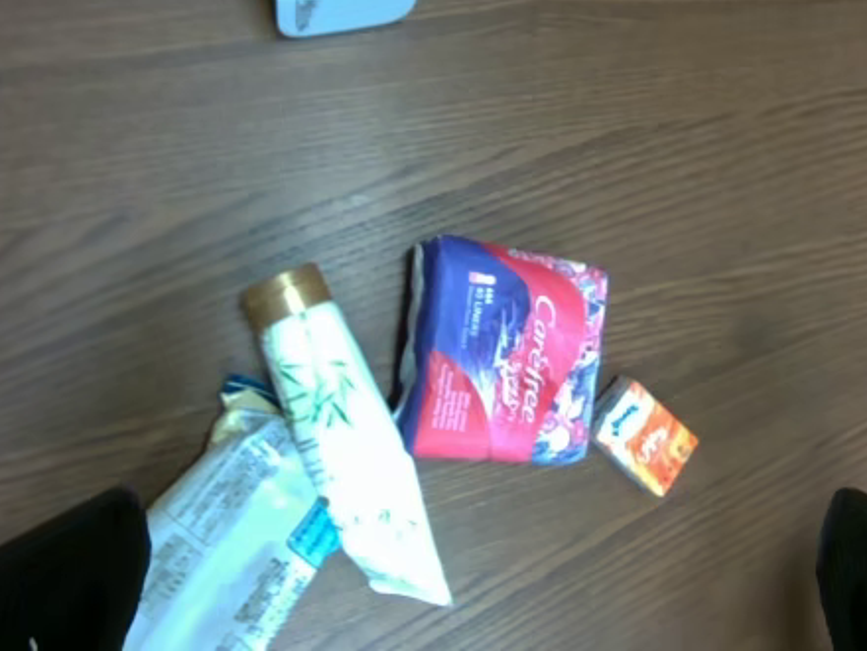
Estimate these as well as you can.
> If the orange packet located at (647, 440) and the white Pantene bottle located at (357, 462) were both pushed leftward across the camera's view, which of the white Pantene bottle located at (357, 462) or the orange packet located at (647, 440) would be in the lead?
The white Pantene bottle.
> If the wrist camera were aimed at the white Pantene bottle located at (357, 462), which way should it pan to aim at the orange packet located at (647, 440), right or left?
Right.
